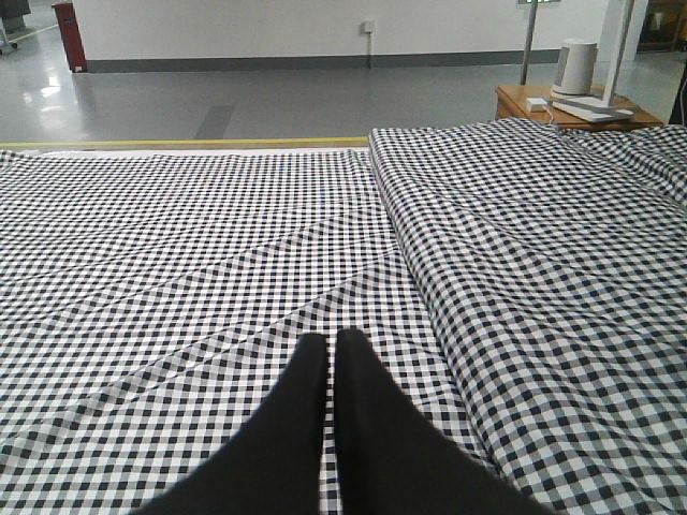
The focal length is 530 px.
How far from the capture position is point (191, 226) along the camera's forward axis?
1.112 m

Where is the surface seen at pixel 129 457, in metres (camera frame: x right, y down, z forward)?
(-0.234, 0.255, 0.618)

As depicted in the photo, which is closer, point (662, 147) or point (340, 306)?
point (340, 306)

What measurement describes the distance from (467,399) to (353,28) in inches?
175.85

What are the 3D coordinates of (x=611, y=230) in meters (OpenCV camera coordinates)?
(0.457, -0.011, 0.879)

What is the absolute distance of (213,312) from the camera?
2.793 ft

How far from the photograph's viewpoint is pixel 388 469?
0.220 feet

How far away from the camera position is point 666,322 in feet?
2.155

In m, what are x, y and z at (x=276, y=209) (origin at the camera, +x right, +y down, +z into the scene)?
(-0.125, -0.060, 1.179)

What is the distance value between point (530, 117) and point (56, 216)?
1403 mm

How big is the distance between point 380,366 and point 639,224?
0.938 meters

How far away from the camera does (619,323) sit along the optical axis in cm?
66.6

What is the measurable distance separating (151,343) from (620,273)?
27.03 inches

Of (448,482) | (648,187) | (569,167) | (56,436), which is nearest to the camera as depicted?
(448,482)

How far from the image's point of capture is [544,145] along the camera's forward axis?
1218mm

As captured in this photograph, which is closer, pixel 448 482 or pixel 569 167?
pixel 448 482

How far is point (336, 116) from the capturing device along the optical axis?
3569 mm

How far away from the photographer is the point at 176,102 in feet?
12.903

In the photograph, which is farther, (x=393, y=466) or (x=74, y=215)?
(x=74, y=215)

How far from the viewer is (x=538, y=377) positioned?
598 millimetres

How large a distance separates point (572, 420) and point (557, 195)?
1.849 feet

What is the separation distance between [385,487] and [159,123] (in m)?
3.719

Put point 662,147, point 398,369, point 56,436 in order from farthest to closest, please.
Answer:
point 662,147
point 398,369
point 56,436
